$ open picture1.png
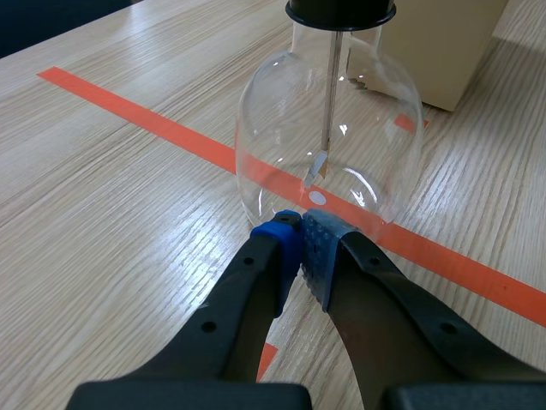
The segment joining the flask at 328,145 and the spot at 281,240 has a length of 47 millimeters.
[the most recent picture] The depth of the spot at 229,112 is 277 millimeters.
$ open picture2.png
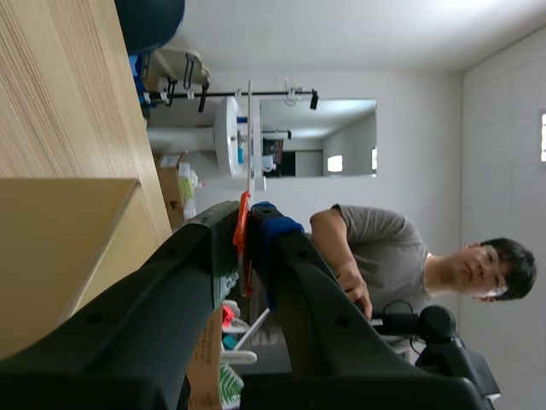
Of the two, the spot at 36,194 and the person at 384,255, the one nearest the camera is the spot at 36,194.
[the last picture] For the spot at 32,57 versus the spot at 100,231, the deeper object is the spot at 32,57.
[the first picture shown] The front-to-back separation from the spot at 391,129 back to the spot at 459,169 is 85 millimeters.
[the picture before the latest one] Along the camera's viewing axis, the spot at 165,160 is 241 millimeters out.
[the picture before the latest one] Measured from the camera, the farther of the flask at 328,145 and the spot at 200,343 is the flask at 328,145.
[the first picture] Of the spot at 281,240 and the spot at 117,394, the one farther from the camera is the spot at 281,240.
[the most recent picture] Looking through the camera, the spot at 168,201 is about 2097 millimeters away.
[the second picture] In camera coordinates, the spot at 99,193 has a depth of 170 millimeters.
